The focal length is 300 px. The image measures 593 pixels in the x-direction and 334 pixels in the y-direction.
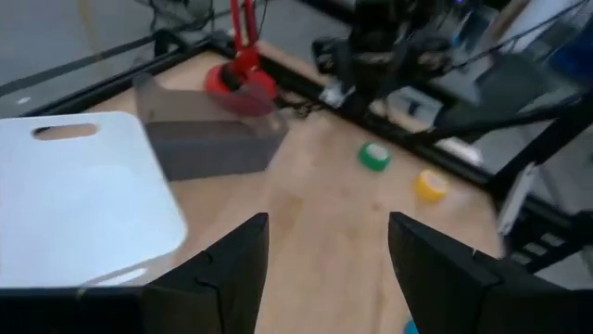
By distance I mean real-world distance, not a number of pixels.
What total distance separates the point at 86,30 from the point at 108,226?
248.1 cm

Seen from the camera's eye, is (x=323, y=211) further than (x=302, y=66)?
No

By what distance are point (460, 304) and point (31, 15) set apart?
9.582 ft

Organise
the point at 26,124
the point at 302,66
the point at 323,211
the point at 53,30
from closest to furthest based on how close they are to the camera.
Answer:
the point at 26,124
the point at 323,211
the point at 302,66
the point at 53,30

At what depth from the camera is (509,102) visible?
3.735 feet

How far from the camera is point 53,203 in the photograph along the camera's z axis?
1.018ft

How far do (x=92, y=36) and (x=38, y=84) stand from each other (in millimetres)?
672

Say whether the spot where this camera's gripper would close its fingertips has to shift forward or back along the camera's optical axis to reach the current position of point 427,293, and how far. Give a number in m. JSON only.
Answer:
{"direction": "back", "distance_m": 0.031}

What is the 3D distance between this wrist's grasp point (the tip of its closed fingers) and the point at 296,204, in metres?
0.346

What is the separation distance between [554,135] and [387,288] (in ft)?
1.480

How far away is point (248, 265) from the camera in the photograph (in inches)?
3.09

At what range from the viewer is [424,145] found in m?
0.679

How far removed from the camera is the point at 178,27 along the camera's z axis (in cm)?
243.4

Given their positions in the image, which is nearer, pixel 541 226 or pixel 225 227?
pixel 225 227

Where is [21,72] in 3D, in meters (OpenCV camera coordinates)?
(-1.545, -0.542, 1.657)

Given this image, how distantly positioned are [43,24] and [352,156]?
8.253 ft

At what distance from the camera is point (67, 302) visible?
1.41 inches

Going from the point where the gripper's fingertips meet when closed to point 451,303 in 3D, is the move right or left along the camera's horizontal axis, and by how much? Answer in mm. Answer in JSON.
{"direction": "right", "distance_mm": 25}

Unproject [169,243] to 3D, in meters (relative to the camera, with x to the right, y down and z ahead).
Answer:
(-0.113, 0.064, 0.260)

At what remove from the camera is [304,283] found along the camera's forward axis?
0.368m

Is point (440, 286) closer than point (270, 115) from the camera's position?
Yes

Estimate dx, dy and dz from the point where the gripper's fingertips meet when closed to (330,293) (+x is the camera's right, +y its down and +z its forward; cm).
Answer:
(2.9, 13.4, 26.1)

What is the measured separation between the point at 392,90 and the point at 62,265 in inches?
16.33

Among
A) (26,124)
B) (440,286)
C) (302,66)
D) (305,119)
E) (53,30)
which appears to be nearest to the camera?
(440,286)

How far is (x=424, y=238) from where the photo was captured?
3.18 inches

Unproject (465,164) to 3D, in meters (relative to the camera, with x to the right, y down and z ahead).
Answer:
(0.386, -0.013, 0.690)

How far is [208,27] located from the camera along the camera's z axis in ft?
8.434
